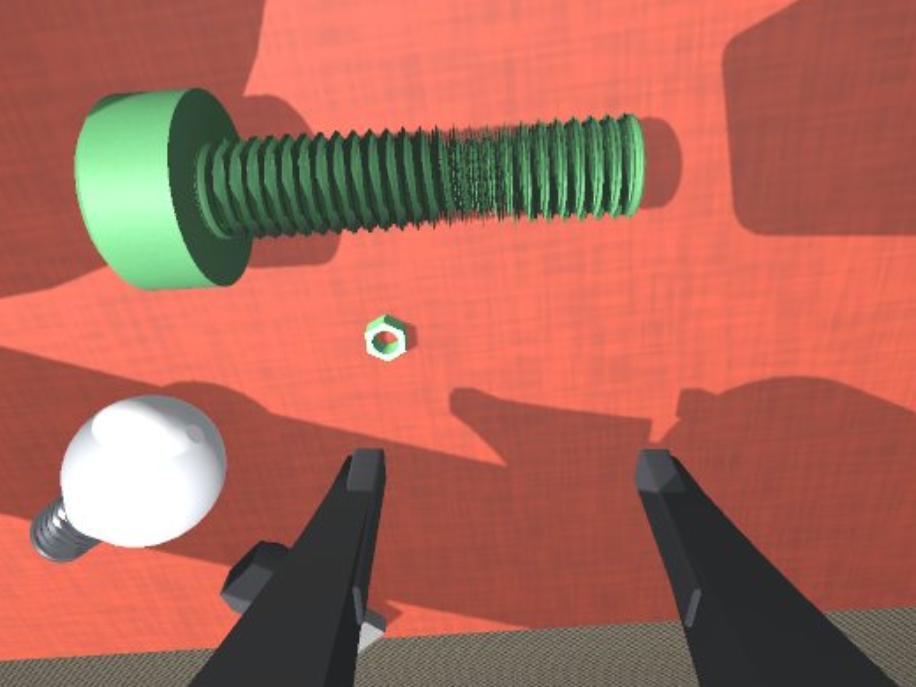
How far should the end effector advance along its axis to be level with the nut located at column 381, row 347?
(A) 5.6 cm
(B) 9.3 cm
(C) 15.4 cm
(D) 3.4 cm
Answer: (D) 3.4 cm
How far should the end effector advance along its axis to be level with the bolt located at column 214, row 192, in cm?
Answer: 0.8 cm.
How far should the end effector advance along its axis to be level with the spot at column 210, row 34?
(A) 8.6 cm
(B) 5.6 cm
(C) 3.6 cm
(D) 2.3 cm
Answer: (C) 3.6 cm
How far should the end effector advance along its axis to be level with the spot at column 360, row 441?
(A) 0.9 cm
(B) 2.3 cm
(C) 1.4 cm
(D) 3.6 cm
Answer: (D) 3.6 cm
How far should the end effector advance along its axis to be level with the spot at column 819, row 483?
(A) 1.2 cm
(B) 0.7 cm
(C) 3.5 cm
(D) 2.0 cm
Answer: (C) 3.5 cm
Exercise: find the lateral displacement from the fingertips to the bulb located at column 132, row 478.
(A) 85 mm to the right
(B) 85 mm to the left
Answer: (B) 85 mm to the left
